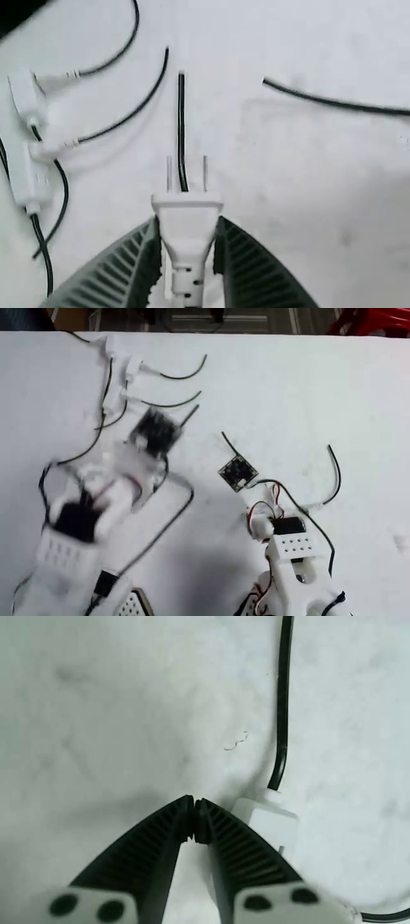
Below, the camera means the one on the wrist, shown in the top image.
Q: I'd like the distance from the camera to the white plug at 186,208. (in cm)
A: 13.1
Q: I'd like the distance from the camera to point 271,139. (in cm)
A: 27.4
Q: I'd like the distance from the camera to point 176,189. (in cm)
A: 27.4
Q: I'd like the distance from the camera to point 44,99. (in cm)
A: 31.3
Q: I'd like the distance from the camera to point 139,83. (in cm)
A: 30.2
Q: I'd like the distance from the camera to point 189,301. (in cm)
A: 12.0
